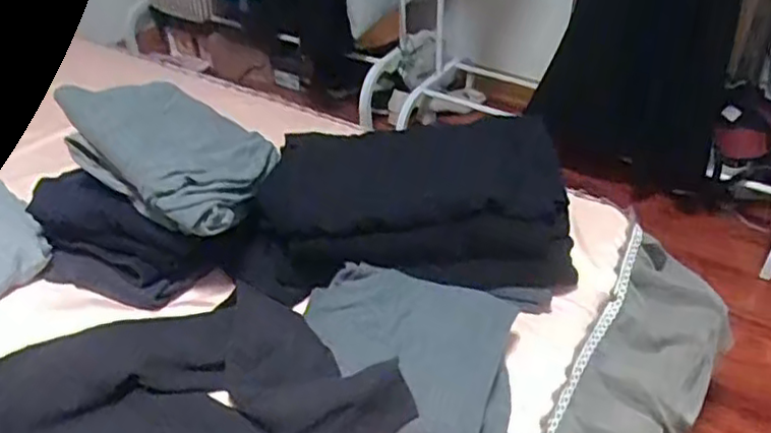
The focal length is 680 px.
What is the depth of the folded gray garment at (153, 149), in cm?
82.9
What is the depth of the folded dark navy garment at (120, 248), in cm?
82.6
